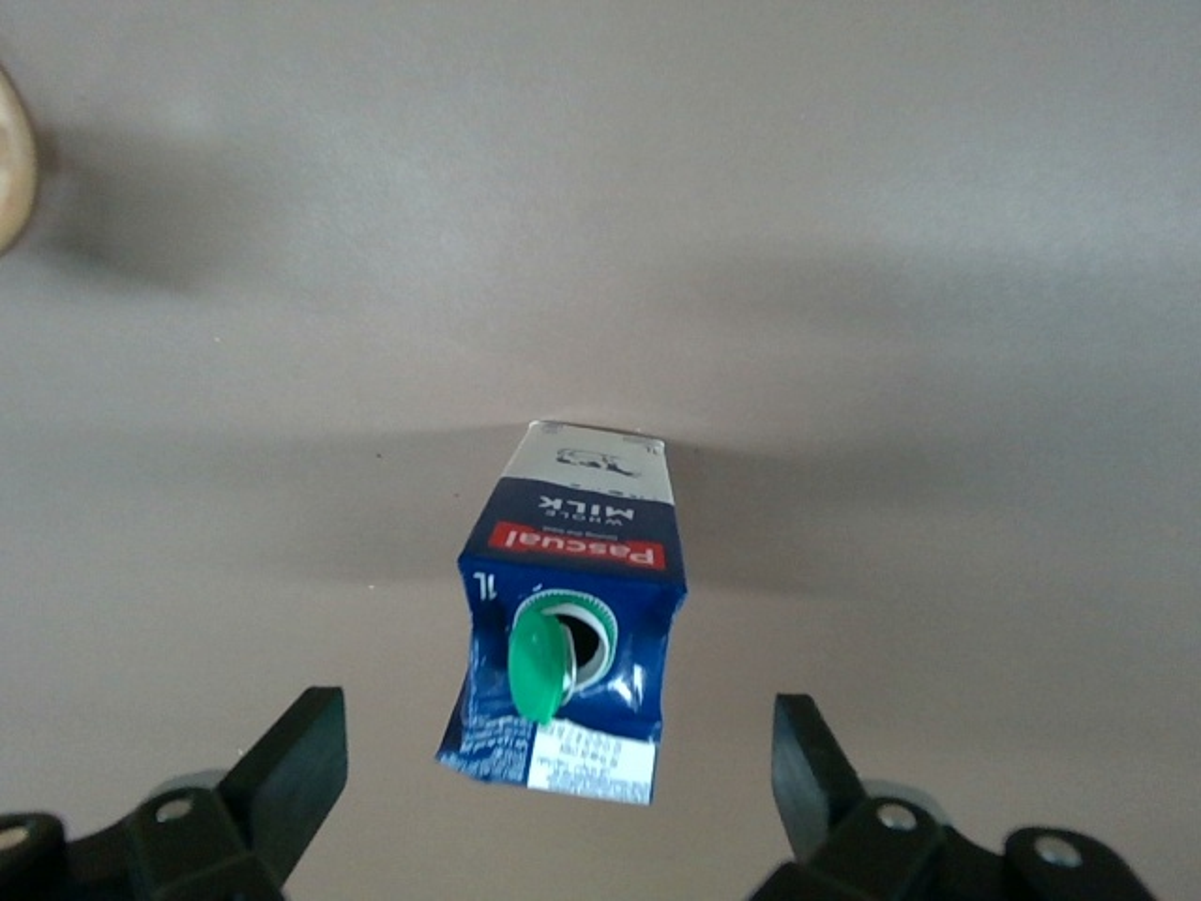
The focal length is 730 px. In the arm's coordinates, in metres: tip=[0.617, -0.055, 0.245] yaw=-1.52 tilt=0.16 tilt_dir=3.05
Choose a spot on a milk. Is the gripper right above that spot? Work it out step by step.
Milk: pixel (562, 618)
Spot straight below the gripper: (575, 621)
Error right in the picture ≈ -0.005 m
Error up in the picture ≈ 0.000 m
Picture right, in the arm's axes = (cos(yaw), sin(yaw)) = (cos(-1.52), sin(-1.52)) = (0.051, -0.999)
Picture up, in the arm's axes = (-sin(yaw), cos(yaw)) = (0.999, 0.051)
Move = error right * picture right + error up * picture up = -0.005 * (0.051, -0.999) + 0.000 * (0.999, 0.051) = (0.000, 0.005) m
New position = tip + move = (0.617, -0.055) + (0.000, 0.005) = (0.617, -0.050) m
Length of the move = sqrt(0.000^2 + 0.005^2) = 0.005 m
Lined up (within 0.02 m)? 0.005 < 0.02, so yes
